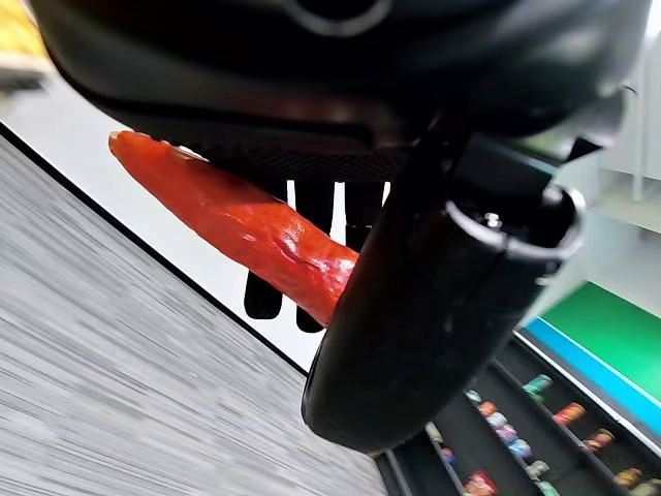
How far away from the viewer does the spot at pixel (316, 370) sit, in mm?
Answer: approximately 92 mm
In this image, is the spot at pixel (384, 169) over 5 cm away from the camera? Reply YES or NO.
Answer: YES
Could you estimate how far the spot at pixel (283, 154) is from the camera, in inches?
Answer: approximately 3.0 in
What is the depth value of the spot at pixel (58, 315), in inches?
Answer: approximately 38.5 in
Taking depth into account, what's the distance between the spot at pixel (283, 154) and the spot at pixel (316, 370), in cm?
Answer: approximately 6.0 cm
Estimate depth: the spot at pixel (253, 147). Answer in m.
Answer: approximately 0.069 m
